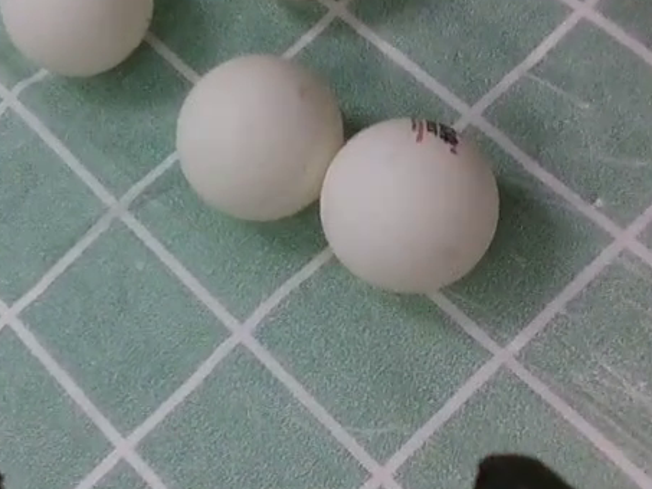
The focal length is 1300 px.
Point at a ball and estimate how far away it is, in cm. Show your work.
Pixel: (261, 115)
Endpoints: (220, 211), (292, 63)
Size in pixels = √((292 - 220)² + (211 - 63)²) = 165 px
True size ≈ 3.9 cm
Distance from the camera = focal length × true size / size in pixels = 1300 × 3.9 / 165 = 30.7 cm
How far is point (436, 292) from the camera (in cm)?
31.0
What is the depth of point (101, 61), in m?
0.335
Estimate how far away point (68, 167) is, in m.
0.345
